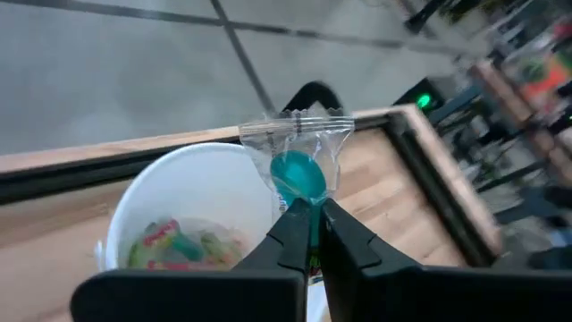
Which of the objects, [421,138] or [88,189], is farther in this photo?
[421,138]

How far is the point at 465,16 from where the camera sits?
4879 mm

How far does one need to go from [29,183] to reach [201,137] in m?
0.157

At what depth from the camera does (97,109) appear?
1.212 metres

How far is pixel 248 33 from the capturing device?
2030 millimetres

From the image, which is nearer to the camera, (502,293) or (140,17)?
(502,293)

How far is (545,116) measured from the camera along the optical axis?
1259 millimetres

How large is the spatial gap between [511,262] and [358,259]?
59.6 cm

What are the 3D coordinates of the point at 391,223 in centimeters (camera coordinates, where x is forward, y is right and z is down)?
(44.7, 16.1, 9.3)

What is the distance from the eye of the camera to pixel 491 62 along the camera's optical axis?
1.417 metres

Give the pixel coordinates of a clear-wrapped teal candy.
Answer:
(297, 174)

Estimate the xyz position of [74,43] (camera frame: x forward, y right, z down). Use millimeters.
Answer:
(1313, -979, -550)

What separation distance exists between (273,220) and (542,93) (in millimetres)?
1769

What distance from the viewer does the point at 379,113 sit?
0.558 m

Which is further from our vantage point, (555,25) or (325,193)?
(555,25)

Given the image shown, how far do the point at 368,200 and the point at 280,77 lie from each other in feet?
5.421

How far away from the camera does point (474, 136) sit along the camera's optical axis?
7.421ft

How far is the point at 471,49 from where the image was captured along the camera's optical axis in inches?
196.41
